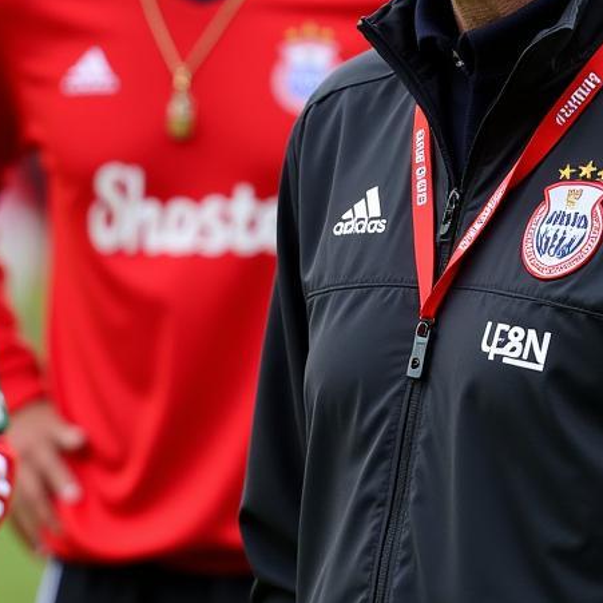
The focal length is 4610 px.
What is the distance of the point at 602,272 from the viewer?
497 centimetres

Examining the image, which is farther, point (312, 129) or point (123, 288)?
point (123, 288)

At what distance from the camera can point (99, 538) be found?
8688mm

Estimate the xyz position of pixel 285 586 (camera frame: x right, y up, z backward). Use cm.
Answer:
(-2, -37, -596)

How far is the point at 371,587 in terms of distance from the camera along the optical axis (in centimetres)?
521

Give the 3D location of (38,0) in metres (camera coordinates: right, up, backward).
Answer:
(-0.52, 0.60, -9.14)

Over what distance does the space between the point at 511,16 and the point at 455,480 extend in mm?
653

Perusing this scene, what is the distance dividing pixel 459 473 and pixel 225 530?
135 inches

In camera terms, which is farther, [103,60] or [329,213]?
[103,60]

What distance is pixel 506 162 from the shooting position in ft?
17.5

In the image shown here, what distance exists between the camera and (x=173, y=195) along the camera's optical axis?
28.6 feet

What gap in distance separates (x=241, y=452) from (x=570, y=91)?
3301 millimetres

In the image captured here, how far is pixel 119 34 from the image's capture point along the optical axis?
9.04m

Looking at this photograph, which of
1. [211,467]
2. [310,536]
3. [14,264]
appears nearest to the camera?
[310,536]

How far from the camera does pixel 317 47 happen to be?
8960 millimetres

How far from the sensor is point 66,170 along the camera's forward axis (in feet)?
29.2

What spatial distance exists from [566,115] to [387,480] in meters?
0.46

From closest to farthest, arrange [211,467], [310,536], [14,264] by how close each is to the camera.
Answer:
[310,536]
[211,467]
[14,264]

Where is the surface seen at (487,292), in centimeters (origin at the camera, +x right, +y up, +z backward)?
(21, 1, -515)

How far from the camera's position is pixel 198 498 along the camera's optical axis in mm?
8463

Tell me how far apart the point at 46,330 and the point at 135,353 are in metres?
0.87

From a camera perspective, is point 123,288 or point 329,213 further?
point 123,288

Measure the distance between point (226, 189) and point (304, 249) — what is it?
2.78 meters
